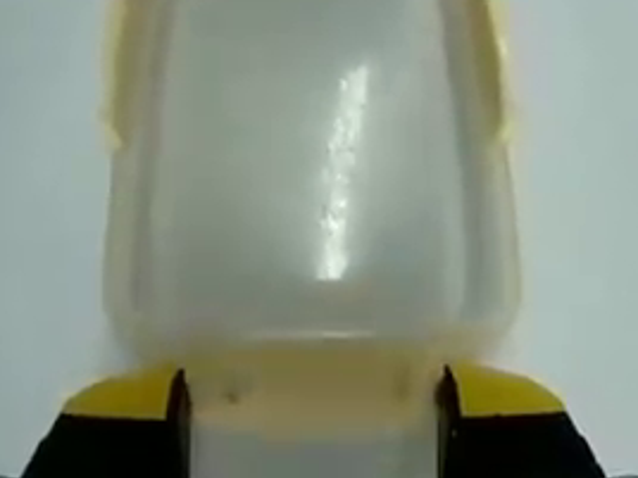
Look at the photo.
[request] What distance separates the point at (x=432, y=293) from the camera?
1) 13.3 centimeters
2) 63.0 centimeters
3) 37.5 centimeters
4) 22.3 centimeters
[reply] 1
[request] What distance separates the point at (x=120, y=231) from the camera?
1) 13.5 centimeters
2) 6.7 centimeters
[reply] 1
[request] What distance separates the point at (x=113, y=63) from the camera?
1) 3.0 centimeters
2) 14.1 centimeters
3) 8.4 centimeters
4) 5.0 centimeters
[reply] 2
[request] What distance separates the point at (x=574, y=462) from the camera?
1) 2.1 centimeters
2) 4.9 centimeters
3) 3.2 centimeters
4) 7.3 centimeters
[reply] 4
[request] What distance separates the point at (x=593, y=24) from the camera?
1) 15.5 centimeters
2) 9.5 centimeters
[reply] 1
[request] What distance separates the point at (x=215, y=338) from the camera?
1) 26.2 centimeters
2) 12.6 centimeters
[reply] 2
